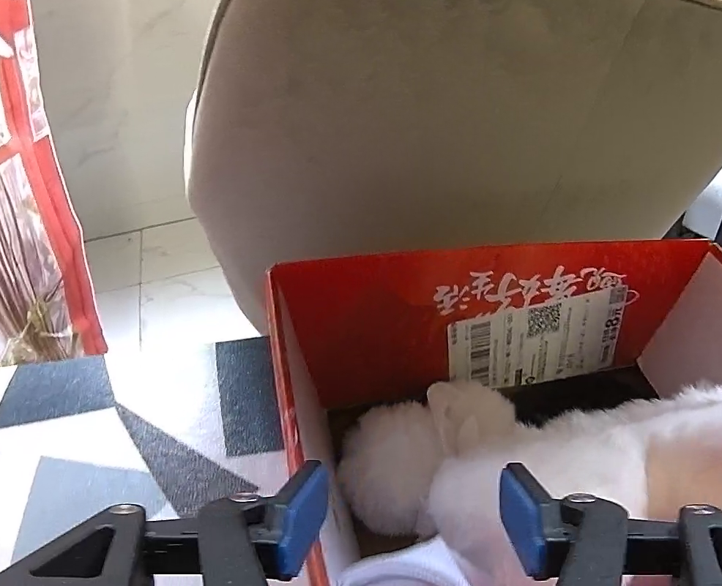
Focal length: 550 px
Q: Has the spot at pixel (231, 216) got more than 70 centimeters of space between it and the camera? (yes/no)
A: no
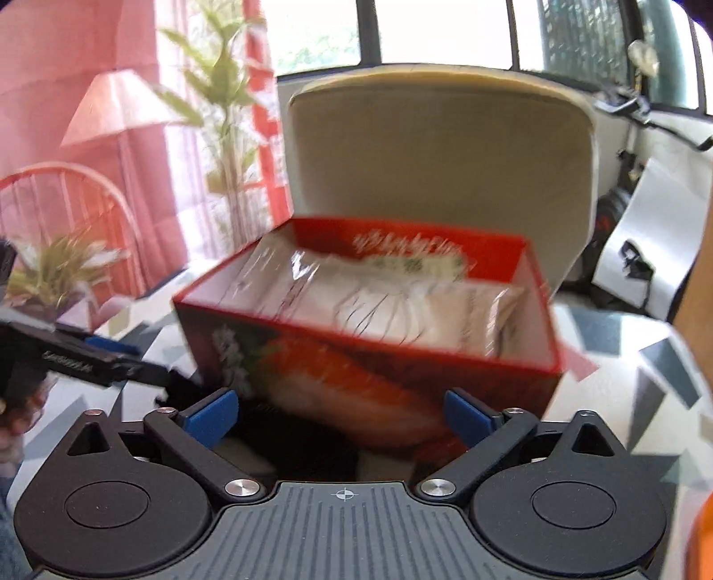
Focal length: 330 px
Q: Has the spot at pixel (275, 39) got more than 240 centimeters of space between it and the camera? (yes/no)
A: no
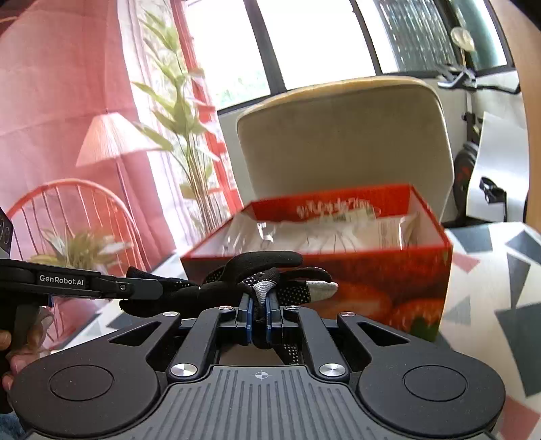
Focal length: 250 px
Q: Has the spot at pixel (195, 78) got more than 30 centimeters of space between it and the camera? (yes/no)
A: yes
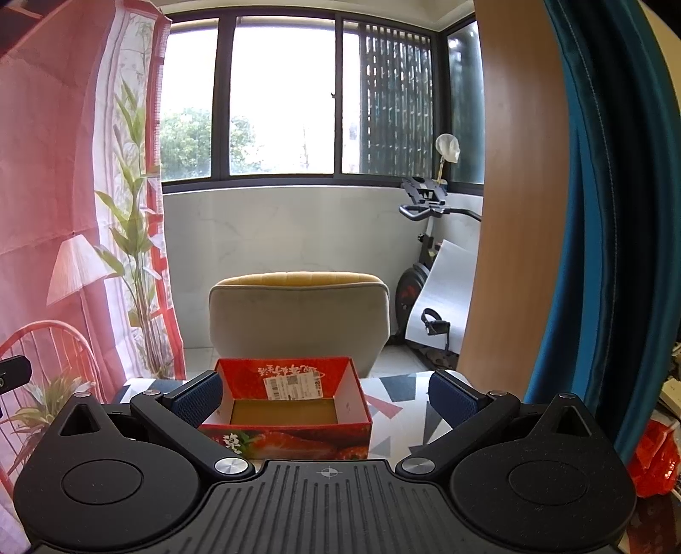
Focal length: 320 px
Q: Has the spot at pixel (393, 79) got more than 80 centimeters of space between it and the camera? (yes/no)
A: yes
